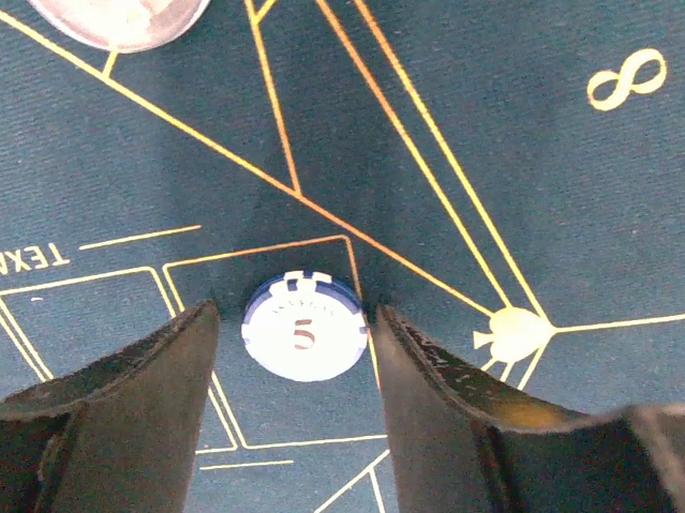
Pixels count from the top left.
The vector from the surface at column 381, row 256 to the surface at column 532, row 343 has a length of 6.0 centimeters.
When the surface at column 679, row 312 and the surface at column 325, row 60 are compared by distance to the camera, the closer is the surface at column 325, row 60.
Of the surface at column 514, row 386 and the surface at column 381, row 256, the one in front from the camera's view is the surface at column 381, row 256.
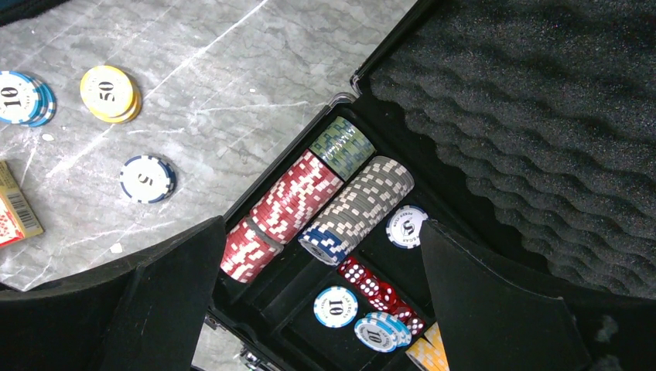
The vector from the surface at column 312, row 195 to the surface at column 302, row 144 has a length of 4.3 centimeters.
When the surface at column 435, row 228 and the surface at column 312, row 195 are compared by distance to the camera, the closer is the surface at column 435, row 228.
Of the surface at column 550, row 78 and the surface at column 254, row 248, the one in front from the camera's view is the surface at column 550, row 78.
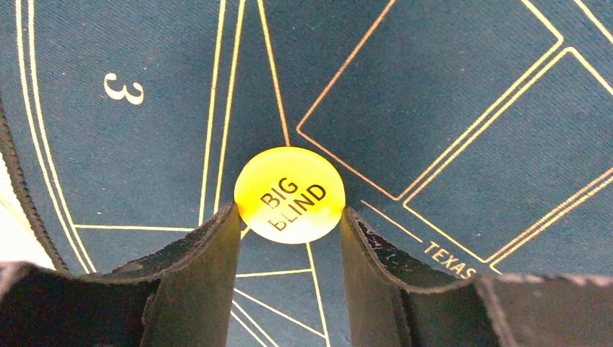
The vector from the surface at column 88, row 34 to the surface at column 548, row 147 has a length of 19.7 centimeters.
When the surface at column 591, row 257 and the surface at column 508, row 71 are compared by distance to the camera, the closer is the surface at column 508, row 71.
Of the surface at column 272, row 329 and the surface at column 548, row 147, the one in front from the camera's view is the surface at column 548, row 147.
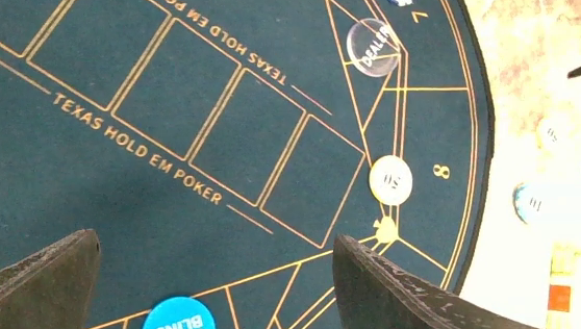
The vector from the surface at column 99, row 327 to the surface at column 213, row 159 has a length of 13.9 centimeters.
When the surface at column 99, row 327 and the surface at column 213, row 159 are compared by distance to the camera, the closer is the surface at column 99, row 327.
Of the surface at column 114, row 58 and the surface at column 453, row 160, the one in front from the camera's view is the surface at column 114, row 58.
